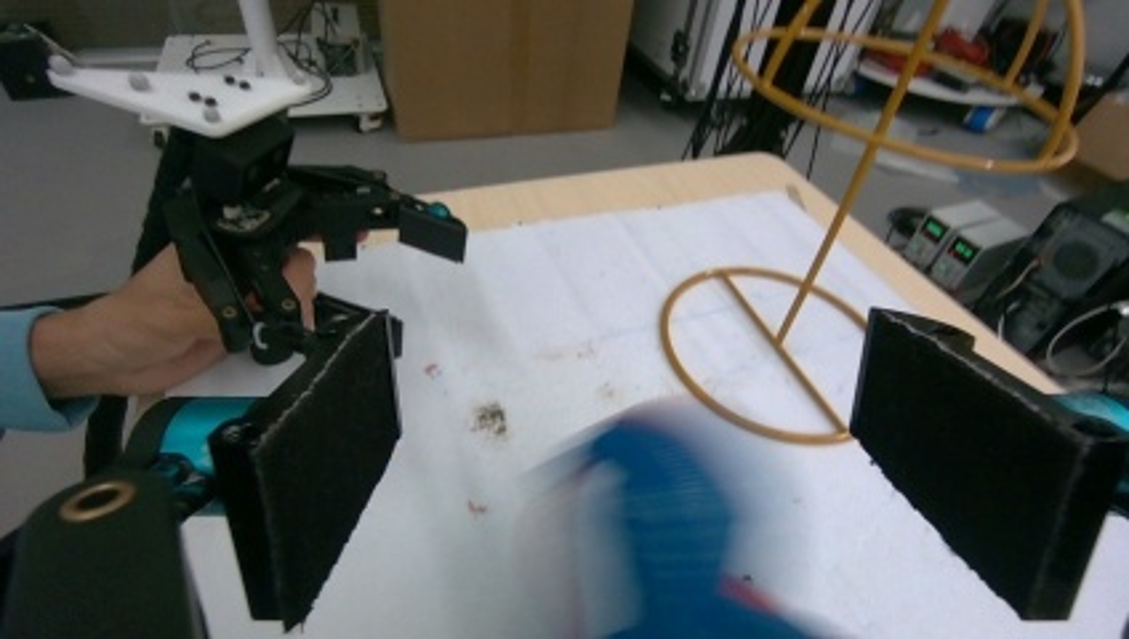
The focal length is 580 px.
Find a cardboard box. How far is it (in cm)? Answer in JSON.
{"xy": [504, 67], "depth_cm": 173.7}
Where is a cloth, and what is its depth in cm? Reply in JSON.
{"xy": [30, 411], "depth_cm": 28.3}
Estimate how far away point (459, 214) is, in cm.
50.5
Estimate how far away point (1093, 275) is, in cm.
120.4
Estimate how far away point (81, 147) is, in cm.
168.3
